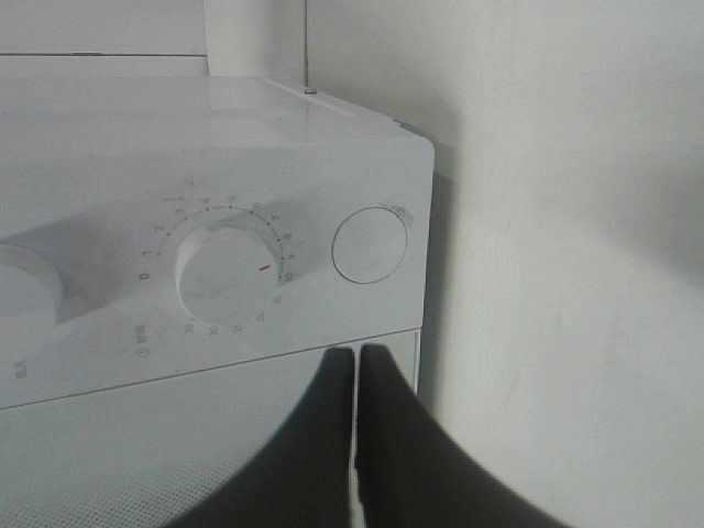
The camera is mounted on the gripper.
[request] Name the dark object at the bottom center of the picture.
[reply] The gripper's jaws
[request] Looking at this photo, what's the depth of the round button @ (370, 245)?
[reply] It's roughly 23.5 centimeters from the lens.
[request] Is the spot at (138, 305) in front of the spot at (454, 395), as seen from the camera?
[reply] Yes
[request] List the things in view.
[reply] I can see a white appliance with two knobs and a round button, a plain pale surface, and dark gripper jaws.
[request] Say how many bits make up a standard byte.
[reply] Eight bits
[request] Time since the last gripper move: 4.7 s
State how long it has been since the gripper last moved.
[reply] It has been 4.7 s since the gripper last moved.
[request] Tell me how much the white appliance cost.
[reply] I can't tell its price from the photo.
